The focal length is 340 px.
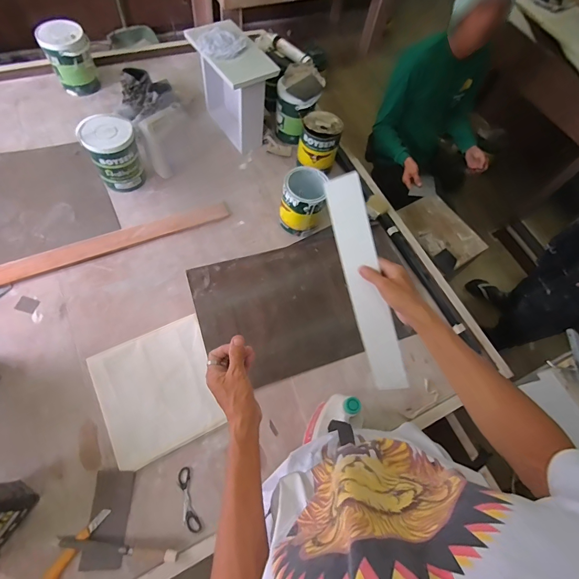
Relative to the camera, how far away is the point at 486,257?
1.83 meters

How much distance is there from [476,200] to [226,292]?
5.111ft

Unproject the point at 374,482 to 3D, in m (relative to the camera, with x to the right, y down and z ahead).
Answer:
(0.087, 0.198, 0.351)

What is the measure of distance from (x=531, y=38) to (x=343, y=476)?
6.305ft

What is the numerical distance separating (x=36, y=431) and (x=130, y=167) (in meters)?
0.94

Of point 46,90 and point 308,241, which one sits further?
point 46,90

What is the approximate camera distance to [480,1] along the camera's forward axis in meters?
1.09

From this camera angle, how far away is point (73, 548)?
82.5 cm

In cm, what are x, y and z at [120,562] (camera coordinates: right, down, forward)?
(-41.7, 67.3, 84.3)

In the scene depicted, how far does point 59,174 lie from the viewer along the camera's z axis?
4.287ft

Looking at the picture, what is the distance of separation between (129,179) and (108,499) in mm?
1052

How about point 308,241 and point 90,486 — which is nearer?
point 90,486

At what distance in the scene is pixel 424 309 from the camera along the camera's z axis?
0.52 m

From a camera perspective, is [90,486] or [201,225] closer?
[90,486]

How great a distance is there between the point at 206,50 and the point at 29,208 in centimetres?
86.3

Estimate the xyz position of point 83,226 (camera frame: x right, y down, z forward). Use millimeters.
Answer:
(-766, -235, 1270)

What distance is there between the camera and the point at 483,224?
1.94m

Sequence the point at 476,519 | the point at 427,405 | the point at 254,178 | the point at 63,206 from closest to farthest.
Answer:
the point at 476,519
the point at 427,405
the point at 63,206
the point at 254,178

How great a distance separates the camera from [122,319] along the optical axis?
1.09 metres

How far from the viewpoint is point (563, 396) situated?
1.01m

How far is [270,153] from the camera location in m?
1.51

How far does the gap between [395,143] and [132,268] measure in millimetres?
1184

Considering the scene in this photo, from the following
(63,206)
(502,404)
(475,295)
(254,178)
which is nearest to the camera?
(502,404)
